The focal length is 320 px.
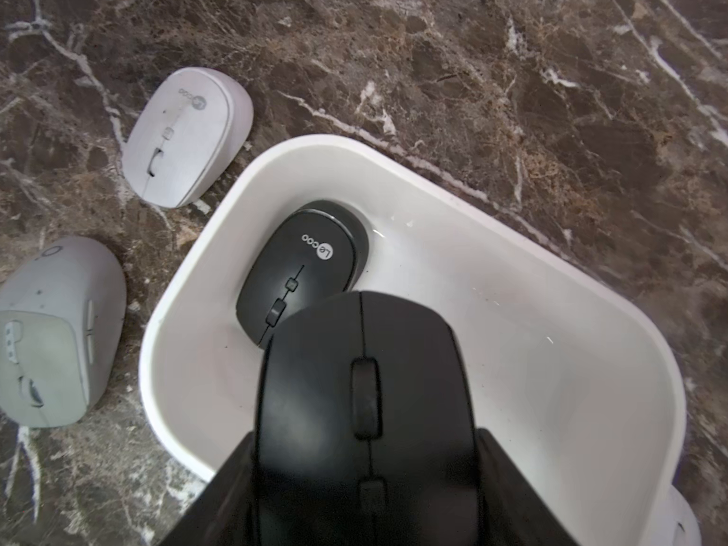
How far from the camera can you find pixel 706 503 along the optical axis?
21.4cm

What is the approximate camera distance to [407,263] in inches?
8.82

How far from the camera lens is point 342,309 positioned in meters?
0.084

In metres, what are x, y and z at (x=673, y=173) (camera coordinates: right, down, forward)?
(0.237, -0.071, 0.246)

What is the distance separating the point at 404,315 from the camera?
85 mm

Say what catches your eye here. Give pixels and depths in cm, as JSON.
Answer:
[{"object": "storage box", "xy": [478, 278], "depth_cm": 21.0}, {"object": "black mouse", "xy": [364, 377], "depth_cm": 7.6}]

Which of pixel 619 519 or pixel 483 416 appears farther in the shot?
pixel 483 416

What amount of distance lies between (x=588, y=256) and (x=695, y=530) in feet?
0.540

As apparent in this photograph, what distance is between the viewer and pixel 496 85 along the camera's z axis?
0.250 meters

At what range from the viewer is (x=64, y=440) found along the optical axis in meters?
0.199

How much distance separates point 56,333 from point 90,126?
0.148 m

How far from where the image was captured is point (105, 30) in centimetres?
24.1

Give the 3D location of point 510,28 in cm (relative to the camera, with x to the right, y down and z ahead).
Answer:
(11.9, -18.5, 25.8)

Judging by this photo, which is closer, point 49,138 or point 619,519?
point 619,519

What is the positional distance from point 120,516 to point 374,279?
21.0 cm

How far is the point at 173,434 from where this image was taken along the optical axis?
141mm

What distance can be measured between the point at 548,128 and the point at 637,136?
0.071 metres

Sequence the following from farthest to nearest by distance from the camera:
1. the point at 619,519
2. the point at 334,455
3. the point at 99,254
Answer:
the point at 99,254, the point at 619,519, the point at 334,455
